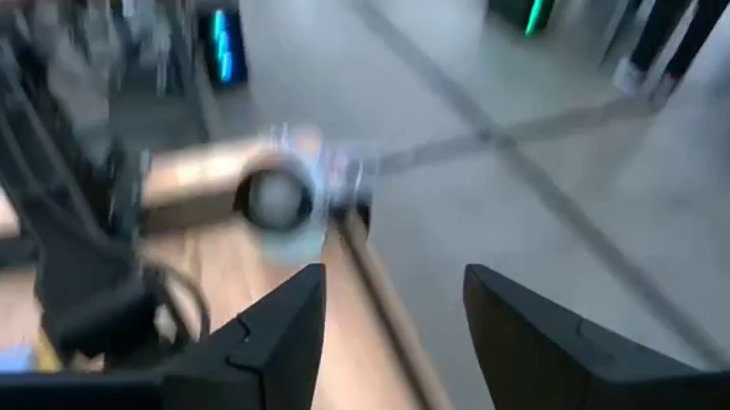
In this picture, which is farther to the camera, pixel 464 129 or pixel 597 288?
pixel 464 129

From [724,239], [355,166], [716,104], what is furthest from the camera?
[716,104]

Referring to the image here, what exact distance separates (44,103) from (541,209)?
6.502 ft

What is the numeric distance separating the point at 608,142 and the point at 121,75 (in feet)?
8.704

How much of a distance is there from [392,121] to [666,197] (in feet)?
4.653

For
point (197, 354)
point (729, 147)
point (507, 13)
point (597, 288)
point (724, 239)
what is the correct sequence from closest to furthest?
point (197, 354) → point (597, 288) → point (724, 239) → point (729, 147) → point (507, 13)

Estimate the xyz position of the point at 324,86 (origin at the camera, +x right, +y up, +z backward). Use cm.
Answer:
(-24.6, 71.5, -257.1)

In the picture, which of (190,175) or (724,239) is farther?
(724,239)

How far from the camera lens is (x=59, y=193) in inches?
12.00

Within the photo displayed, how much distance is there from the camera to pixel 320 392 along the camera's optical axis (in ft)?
1.715

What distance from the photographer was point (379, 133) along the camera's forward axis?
90.37 inches

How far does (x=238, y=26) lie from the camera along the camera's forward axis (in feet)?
7.543

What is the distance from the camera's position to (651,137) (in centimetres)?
242.4

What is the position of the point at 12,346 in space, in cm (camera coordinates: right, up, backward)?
(-45.6, -18.3, -54.2)

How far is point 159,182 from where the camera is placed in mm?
746

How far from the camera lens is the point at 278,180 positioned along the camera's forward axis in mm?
572

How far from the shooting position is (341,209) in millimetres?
718

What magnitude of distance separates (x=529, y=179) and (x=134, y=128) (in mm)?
1892

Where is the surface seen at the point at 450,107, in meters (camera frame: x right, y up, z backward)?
(0.499, 0.573, -2.507)

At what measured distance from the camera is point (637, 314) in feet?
5.350

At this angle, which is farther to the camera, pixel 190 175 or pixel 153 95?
pixel 153 95

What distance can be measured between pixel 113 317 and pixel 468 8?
3.742 metres

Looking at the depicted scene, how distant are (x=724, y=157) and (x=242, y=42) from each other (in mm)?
2720
